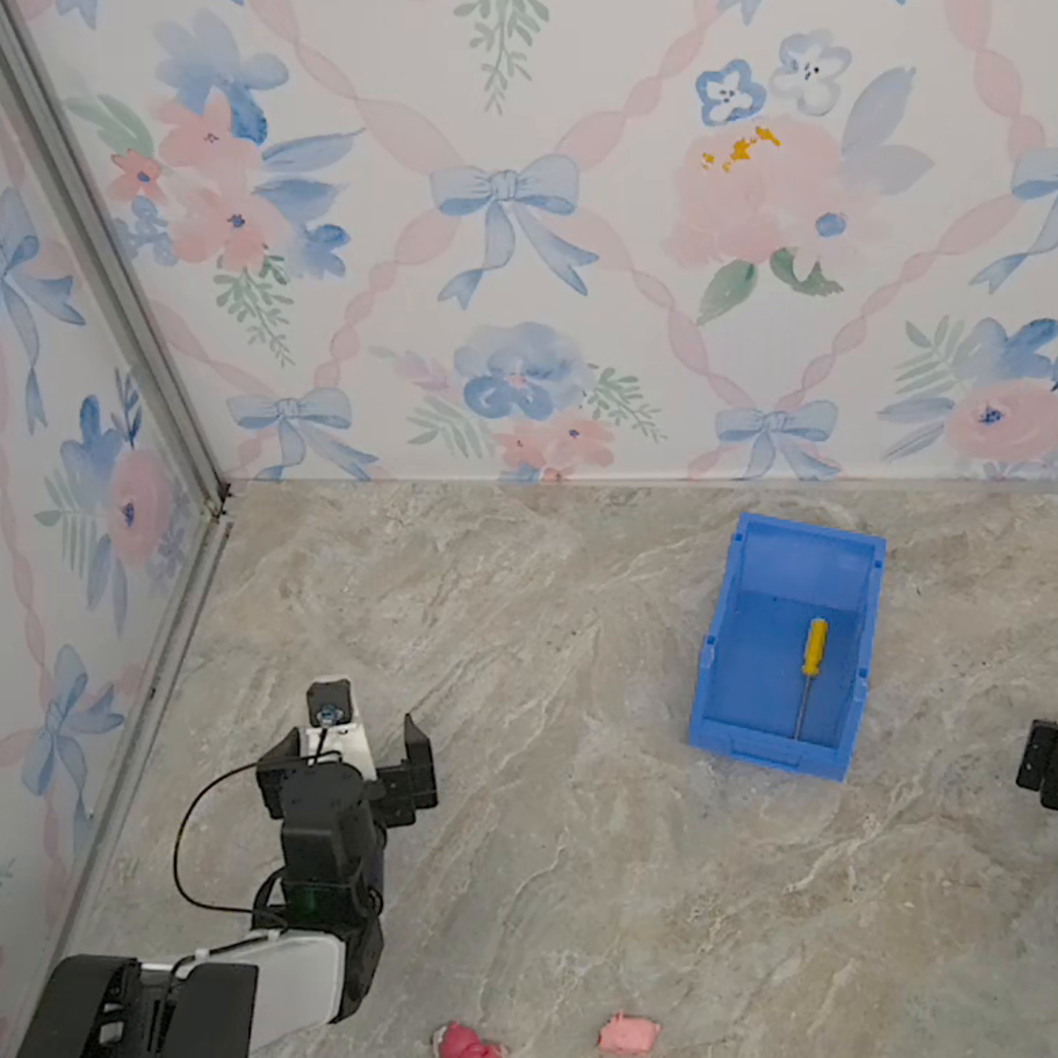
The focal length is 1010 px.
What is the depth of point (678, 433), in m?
1.21
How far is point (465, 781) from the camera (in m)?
0.99
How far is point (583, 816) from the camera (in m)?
0.96
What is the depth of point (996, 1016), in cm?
84.8
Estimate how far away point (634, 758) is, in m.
1.00
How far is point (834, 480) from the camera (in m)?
1.26
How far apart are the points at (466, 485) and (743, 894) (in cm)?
59.4
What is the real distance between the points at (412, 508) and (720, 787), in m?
0.51
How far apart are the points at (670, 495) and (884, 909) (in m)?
0.54
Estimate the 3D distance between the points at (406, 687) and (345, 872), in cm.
35.9
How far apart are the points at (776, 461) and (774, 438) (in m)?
0.04
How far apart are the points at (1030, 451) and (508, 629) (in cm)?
65.9
